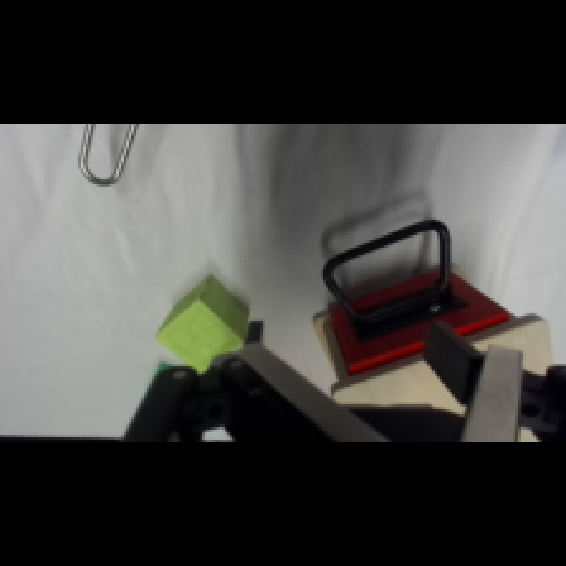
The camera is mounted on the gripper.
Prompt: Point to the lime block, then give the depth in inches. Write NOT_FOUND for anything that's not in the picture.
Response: <200, 324>, 10.4 in

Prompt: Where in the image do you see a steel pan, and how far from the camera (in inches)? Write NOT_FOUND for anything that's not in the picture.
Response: NOT_FOUND

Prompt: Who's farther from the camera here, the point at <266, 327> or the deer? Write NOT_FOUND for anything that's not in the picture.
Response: NOT_FOUND

